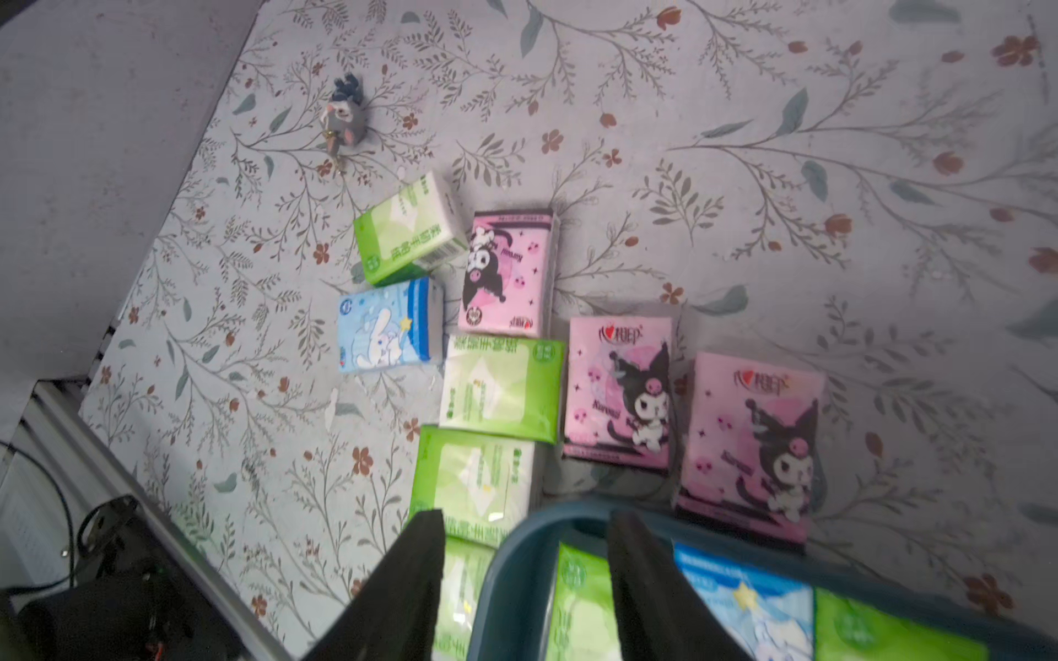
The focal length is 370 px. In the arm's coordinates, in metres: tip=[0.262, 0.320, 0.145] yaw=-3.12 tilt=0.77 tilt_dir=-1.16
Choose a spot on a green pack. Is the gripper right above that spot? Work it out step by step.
Green pack: at (501, 393)
Going straight down, the gripper lands at: (602, 474)
Error right in the image ≈ -0.049 m
Error up in the image ≈ 0.041 m
Image right, in the arm's axes = (cos(yaw), sin(yaw)) = (cos(-3.12), sin(-3.12)) = (-1.000, -0.022)
Image up, in the arm's axes = (-sin(yaw), cos(yaw)) = (0.022, -1.000)
Move = error right * image right + error up * image up = -0.049 * (-1.000, -0.022) + 0.041 * (0.022, -1.000) = (0.050, -0.040) m
New position = tip + move = (0.262, 0.320) + (0.050, -0.040) = (0.312, 0.280) m
Length of the move = sqrt(0.050^2 + (-0.040)^2) = 0.064 m
Lined up (within 0.02 m)? 0.064 >= 0.02, so no
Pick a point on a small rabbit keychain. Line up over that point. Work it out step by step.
Small rabbit keychain: at (343, 118)
Going straight down, the gripper lands at: (602, 474)
Error right in the image ≈ -0.188 m
Error up in the image ≈ 0.245 m
Image right, in the arm's axes = (cos(yaw), sin(yaw)) = (cos(-3.12), sin(-3.12)) = (-1.000, -0.022)
Image up, in the arm's axes = (-sin(yaw), cos(yaw)) = (0.022, -1.000)
Move = error right * image right + error up * image up = -0.188 * (-1.000, -0.022) + 0.245 * (0.022, -1.000) = (0.193, -0.241) m
New position = tip + move = (0.262, 0.320) + (0.193, -0.241) = (0.455, 0.079) m
Length of the move = sqrt(0.193^2 + (-0.241)^2) = 0.309 m
Lined up to begin with (within 0.02 m)? 0.309 >= 0.02, so no
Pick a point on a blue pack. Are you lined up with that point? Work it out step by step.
Blue pack: at (391, 320)
Going straight down, the gripper lands at: (602, 474)
Error right in the image ≈ -0.128 m
Error up in the image ≈ 0.086 m
Image right, in the arm's axes = (cos(yaw), sin(yaw)) = (cos(-3.12), sin(-3.12)) = (-1.000, -0.022)
Image up, in the arm's axes = (-sin(yaw), cos(yaw)) = (0.022, -1.000)
Move = error right * image right + error up * image up = -0.128 * (-1.000, -0.022) + 0.086 * (0.022, -1.000) = (0.130, -0.083) m
New position = tip + move = (0.262, 0.320) + (0.130, -0.083) = (0.392, 0.237) m
Length of the move = sqrt(0.130^2 + (-0.083)^2) = 0.154 m
Lined up (within 0.02 m)? 0.154 >= 0.02, so no
